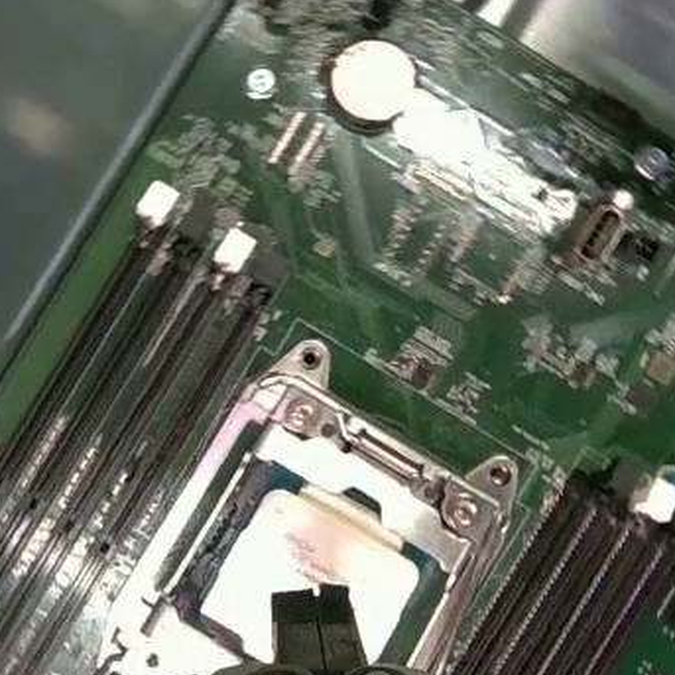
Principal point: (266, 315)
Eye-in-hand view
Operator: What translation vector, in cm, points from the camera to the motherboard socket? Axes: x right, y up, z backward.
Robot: (5.2, -4.4, -19.1)
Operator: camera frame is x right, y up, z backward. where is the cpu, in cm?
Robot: (1.3, -5.5, -18.7)
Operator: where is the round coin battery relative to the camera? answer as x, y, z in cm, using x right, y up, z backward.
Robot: (2.5, 5.7, -19.0)
